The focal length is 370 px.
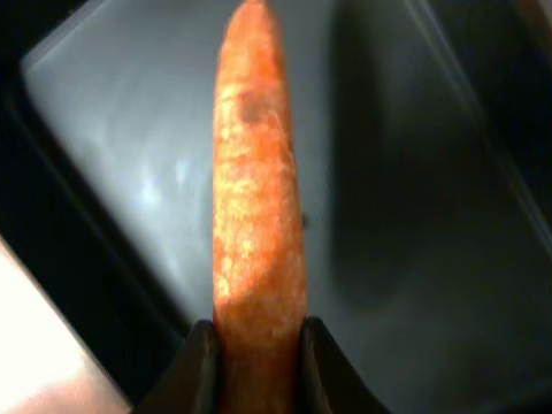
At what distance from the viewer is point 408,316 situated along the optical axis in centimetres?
16.3

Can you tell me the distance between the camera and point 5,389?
0.192 metres

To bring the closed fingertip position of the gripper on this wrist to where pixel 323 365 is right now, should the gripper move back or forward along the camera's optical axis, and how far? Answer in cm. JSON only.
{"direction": "back", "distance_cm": 2.6}

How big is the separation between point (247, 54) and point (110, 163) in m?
0.093

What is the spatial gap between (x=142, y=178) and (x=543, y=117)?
15.3 centimetres

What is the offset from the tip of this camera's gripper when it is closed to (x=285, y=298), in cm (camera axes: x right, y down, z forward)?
(0.9, -1.3, -1.1)

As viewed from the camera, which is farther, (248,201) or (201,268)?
(201,268)

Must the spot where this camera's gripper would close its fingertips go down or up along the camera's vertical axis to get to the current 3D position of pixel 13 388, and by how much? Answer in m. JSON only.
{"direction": "down", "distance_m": 0.065}

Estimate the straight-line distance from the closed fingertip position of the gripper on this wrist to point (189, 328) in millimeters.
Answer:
90

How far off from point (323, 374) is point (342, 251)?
95 mm

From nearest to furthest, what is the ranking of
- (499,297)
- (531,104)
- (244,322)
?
(244,322) → (531,104) → (499,297)

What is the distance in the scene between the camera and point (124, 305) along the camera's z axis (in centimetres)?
16.4

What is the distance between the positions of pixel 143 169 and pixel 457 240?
0.134 meters

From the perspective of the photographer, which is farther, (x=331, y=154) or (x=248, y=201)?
(x=331, y=154)

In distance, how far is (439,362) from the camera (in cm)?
16.7

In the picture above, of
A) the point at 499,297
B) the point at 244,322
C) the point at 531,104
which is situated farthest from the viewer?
the point at 499,297

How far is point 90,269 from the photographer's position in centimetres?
15.7

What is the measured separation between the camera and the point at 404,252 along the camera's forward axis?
157mm

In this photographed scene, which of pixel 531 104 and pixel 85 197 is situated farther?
pixel 85 197

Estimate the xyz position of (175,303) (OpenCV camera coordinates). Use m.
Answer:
(-0.047, 0.045, 0.172)

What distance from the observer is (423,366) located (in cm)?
16.7

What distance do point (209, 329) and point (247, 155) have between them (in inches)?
1.65

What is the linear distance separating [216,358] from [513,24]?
0.134 metres

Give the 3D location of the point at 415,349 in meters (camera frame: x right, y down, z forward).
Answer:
(0.061, 0.062, 0.166)

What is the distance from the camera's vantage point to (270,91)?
3.74 inches

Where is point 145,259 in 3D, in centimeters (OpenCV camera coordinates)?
(-6.0, 2.4, 16.8)

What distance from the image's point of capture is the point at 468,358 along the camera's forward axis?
165 millimetres
